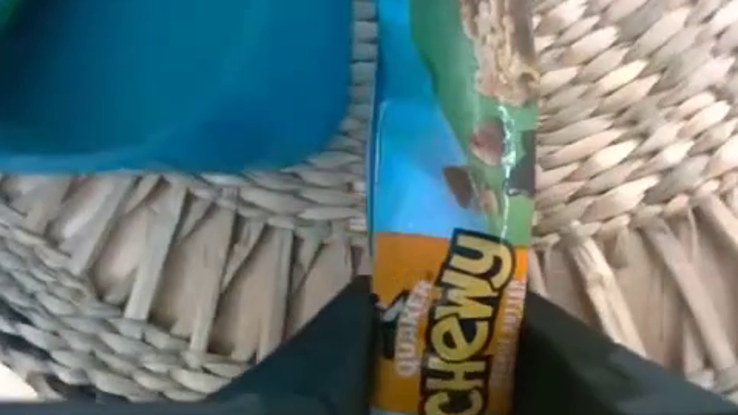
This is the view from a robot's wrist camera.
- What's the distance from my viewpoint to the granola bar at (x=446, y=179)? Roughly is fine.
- approximately 0.08 meters
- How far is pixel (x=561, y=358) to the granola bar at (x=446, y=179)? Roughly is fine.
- approximately 0.03 meters
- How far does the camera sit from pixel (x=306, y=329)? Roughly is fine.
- approximately 0.08 meters
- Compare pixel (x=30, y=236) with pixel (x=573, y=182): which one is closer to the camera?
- pixel (x=573, y=182)
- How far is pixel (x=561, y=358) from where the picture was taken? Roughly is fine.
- approximately 0.07 meters
